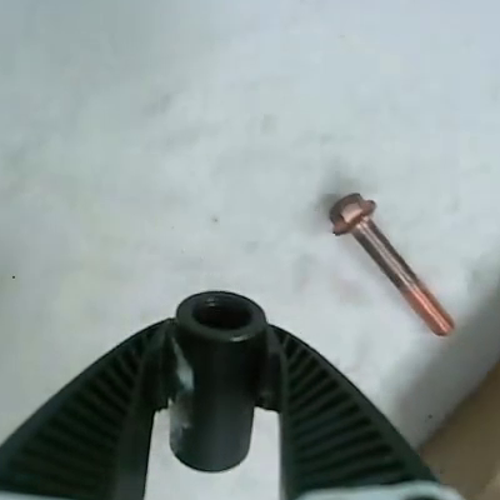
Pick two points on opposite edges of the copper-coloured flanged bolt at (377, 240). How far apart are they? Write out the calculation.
Physical span ≈ 6.4 cm
Opposite edges: (337, 201), (442, 305)
Span in pixels = √((442 − 337)² + (305 − 201)²) = 148 px
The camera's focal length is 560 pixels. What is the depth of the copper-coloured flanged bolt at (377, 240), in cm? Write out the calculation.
Distance from the camera = focal length × physical span ÷ span in pixels = 560 × 6.4 ÷ 148 = 24.2 cm
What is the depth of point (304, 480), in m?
0.085
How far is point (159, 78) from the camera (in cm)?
22.7
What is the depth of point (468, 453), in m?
0.223
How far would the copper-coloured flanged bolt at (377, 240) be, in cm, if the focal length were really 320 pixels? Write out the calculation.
Distance from the camera = focal length × physical span ÷ span in pixels = 320 × 6.4 ÷ 148 = 13.8 cm
